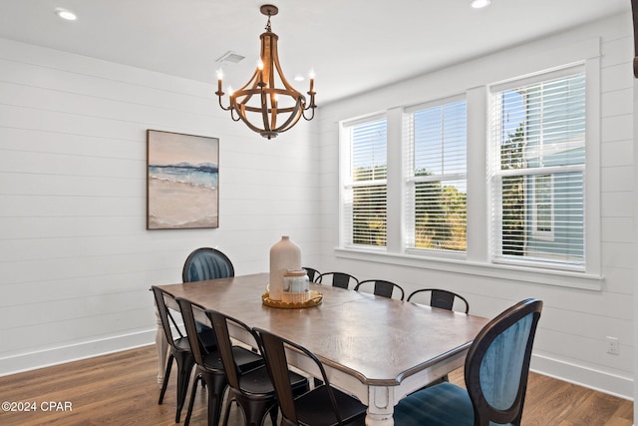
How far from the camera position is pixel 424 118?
14.4 feet

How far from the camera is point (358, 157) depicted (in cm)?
521

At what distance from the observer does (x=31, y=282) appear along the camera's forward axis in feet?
11.5

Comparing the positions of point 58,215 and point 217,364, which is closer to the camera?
point 217,364

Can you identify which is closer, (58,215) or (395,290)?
(58,215)

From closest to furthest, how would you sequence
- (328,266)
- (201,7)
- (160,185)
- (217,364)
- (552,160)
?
(217,364) → (201,7) → (552,160) → (160,185) → (328,266)

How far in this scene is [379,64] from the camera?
3.94m

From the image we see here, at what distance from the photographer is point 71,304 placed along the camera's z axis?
3699 mm

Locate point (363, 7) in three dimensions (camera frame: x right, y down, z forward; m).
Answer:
(0.31, -1.45, 2.85)

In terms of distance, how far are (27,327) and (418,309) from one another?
3327mm

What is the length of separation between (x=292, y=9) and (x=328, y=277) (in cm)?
350

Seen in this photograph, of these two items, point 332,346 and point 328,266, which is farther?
point 328,266

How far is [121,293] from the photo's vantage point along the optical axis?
13.0 feet

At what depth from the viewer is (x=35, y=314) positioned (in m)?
3.53

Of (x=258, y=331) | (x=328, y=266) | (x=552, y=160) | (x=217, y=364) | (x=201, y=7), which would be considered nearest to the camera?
(x=258, y=331)

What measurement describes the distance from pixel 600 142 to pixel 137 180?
409cm

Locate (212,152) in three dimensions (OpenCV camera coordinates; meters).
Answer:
(-1.20, -0.69, 4.54)

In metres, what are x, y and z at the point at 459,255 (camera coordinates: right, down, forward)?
(1.41, 0.43, 4.04)

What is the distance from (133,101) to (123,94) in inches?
4.2

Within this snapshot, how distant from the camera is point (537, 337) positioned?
3400 millimetres

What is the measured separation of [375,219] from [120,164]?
114 inches

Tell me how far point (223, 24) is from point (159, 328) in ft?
7.70

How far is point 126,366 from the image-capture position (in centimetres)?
352
